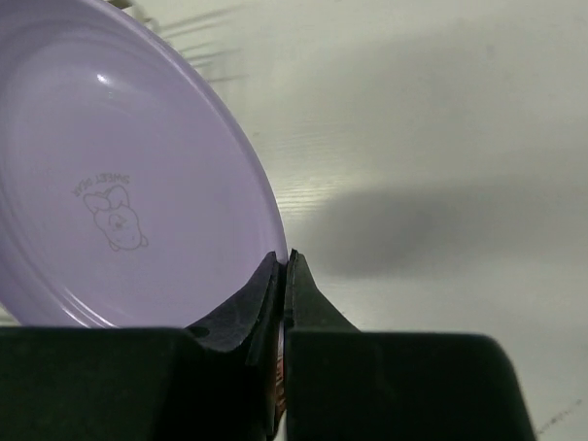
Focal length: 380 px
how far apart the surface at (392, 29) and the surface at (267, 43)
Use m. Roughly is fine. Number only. 0.13
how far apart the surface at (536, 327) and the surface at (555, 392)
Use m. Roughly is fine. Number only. 0.05
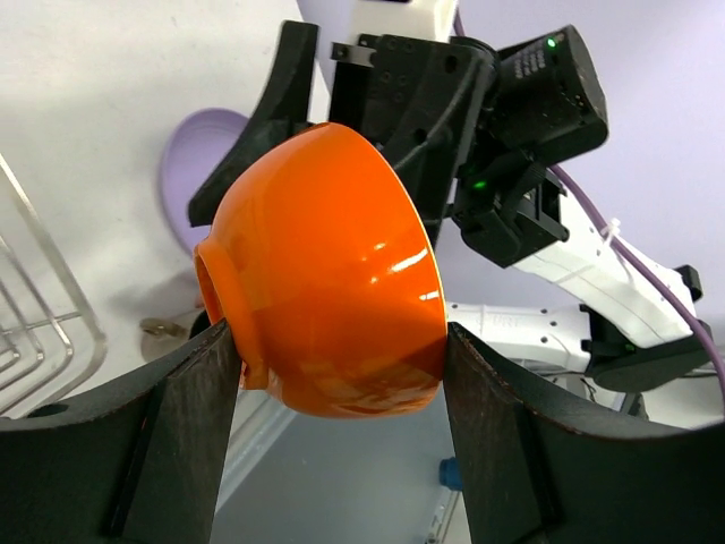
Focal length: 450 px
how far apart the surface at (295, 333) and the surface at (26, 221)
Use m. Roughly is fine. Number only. 0.33
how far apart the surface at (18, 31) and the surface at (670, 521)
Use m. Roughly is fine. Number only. 0.49
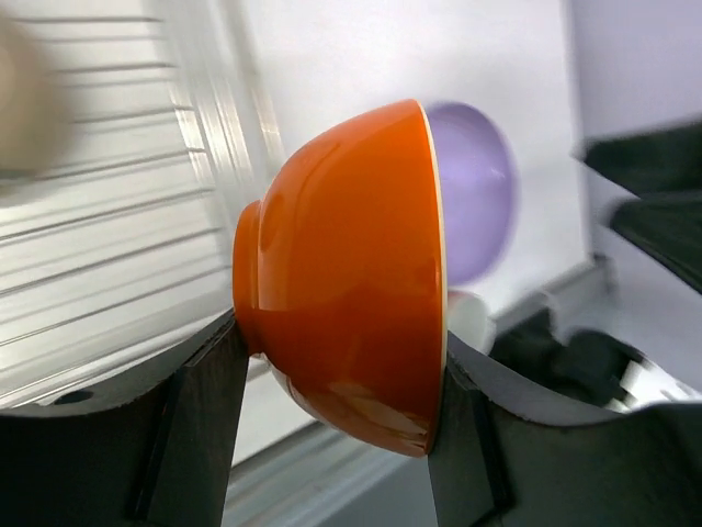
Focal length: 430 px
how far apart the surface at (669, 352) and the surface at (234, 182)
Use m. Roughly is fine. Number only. 0.73
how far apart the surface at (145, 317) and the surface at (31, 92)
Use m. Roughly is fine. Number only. 0.17
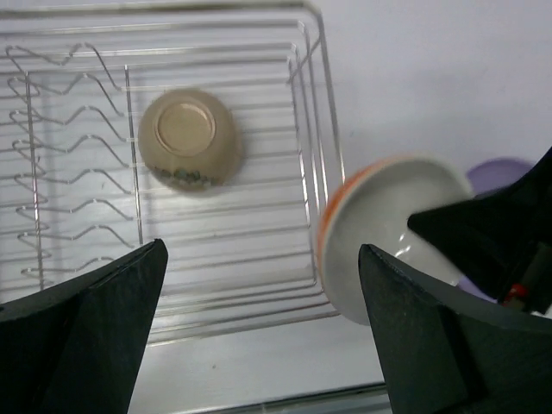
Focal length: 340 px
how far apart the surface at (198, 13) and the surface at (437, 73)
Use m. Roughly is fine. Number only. 0.33
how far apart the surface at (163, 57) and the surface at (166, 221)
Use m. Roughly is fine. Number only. 0.21
